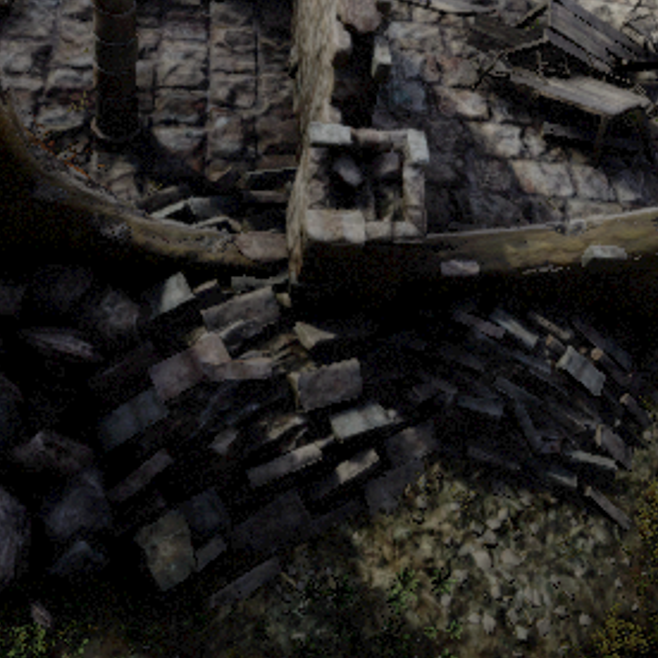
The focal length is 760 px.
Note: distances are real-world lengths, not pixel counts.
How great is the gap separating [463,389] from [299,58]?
609 centimetres

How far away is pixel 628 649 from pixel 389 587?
294 cm

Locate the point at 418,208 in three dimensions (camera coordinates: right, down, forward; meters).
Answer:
(1.06, -1.43, 8.73)

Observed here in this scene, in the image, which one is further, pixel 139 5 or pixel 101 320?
pixel 139 5

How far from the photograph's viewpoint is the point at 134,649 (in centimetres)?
827

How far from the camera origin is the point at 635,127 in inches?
551

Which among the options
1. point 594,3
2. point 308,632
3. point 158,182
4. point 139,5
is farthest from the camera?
point 594,3

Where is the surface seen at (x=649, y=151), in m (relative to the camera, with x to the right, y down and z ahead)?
(6.08, -3.37, 13.61)

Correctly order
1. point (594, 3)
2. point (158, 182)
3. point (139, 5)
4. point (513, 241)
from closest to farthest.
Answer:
1. point (513, 241)
2. point (158, 182)
3. point (139, 5)
4. point (594, 3)

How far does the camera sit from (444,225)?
1199 centimetres

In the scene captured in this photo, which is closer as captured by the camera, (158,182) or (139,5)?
(158,182)

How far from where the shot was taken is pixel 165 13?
1317cm

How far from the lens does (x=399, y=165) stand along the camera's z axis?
8950 millimetres

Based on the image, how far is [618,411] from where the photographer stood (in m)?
10.9

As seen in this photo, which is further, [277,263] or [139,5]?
[139,5]

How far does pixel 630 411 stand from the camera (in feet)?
35.7

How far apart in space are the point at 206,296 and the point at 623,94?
899 centimetres

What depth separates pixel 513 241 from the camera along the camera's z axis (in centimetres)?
1039

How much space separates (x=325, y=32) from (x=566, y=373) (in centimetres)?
570

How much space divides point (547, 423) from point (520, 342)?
1113 mm

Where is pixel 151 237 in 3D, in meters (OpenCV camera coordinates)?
(-2.12, -1.17, 9.41)

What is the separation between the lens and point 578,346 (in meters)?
10.8

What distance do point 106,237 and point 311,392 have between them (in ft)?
9.76
